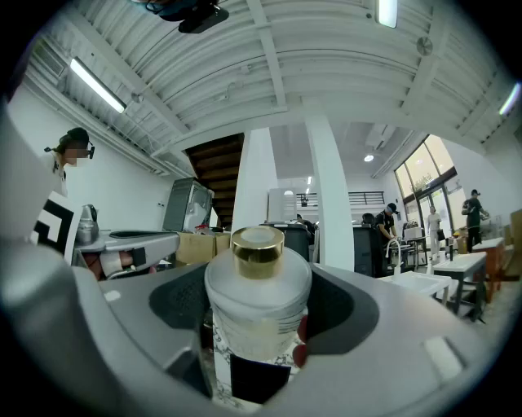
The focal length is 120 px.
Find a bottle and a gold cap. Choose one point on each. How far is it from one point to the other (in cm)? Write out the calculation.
Bottle: at (258, 283), depth ≈ 6.0 cm
Gold cap: at (256, 247), depth ≈ 5.7 cm
Offset across the image ≈ 2.2 cm
Depth offset = 6.0 - 5.7 = 0.3 cm
Straight-line distance = sqrt(offset across the image^2 + depth offset^2) = sqrt(2.2^2 + 0.3^2) = 2.2 cm
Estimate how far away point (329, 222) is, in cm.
81.7
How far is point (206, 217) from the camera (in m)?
1.951
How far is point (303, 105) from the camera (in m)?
1.213
